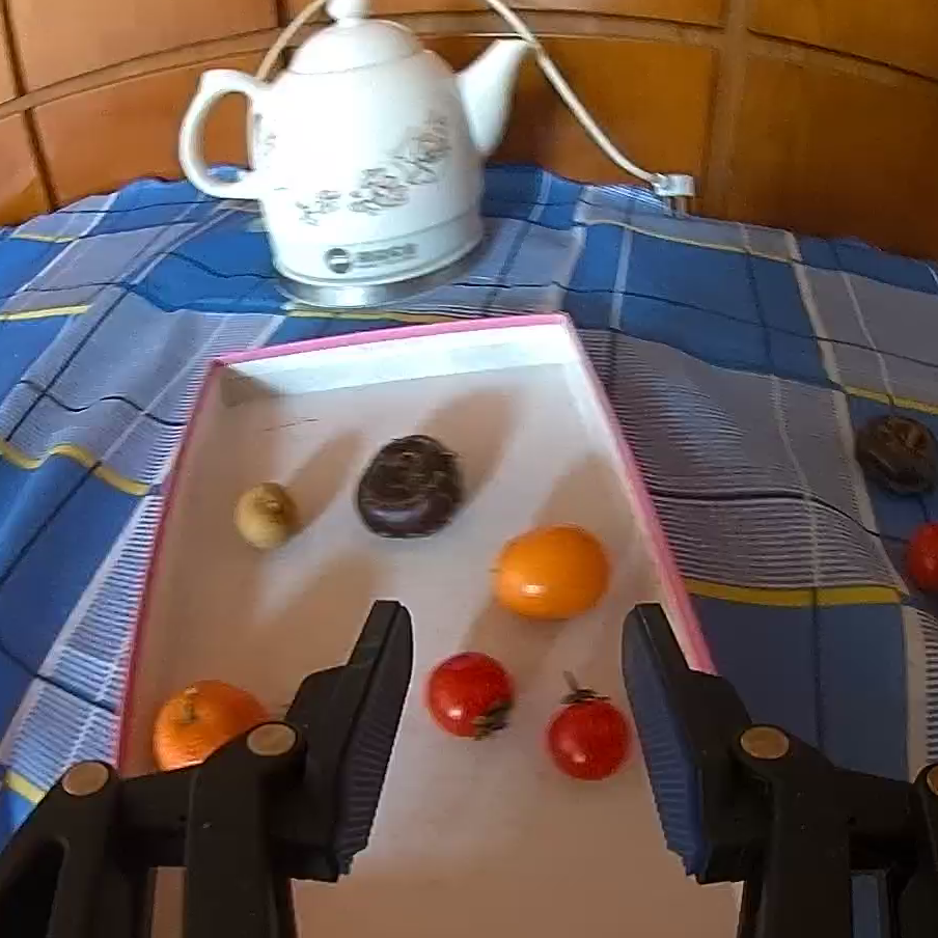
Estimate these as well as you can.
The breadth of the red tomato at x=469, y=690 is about twenty-seven millimetres.
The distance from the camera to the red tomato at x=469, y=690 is one hundred eighty-four millimetres.
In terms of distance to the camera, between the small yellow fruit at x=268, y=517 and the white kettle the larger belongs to the white kettle.
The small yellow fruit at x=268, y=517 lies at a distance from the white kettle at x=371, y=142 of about two hundred twenty-two millimetres.
